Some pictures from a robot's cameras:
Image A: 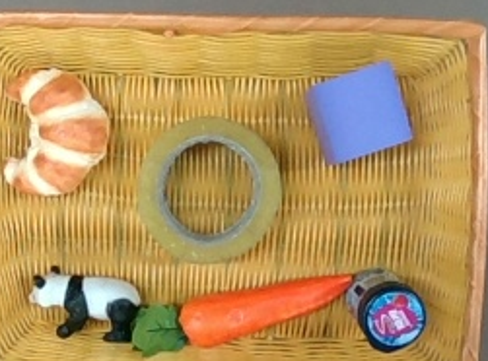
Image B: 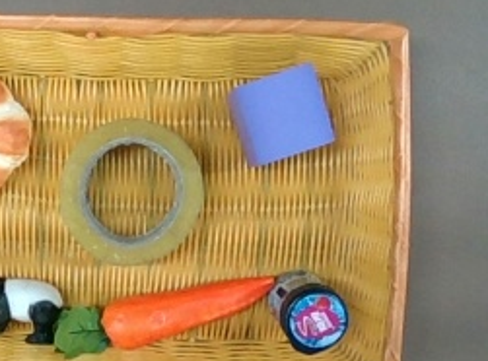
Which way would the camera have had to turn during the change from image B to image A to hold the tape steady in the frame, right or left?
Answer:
right
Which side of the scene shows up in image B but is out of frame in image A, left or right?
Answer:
right
